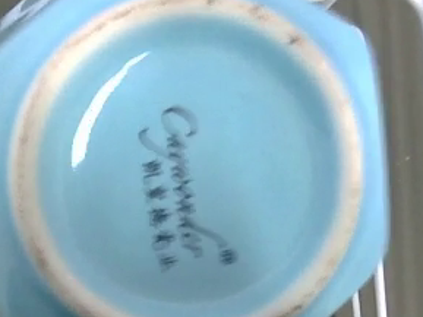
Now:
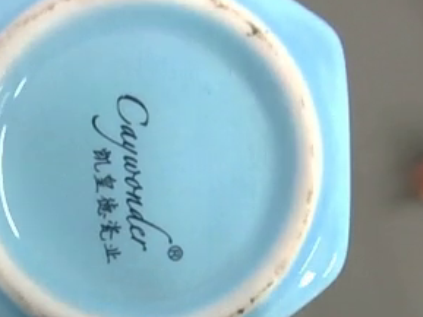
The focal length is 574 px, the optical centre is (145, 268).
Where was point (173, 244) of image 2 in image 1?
moved
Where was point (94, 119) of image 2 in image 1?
moved
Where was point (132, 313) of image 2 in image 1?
moved
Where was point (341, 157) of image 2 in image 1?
moved
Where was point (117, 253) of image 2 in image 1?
moved
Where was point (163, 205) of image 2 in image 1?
moved
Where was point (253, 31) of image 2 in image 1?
moved
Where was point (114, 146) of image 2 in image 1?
moved
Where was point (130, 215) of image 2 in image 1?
moved
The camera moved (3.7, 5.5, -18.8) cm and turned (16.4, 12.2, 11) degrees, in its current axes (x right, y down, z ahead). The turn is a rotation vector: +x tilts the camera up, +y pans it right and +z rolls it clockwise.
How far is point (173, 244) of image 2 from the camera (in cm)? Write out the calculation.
Match in image 1: it moved, so can't triangulate
Depth by eye ~ 7.8 cm
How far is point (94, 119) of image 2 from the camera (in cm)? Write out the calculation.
Match in image 1: it moved, so can't triangulate
Depth by eye ~ 7.5 cm
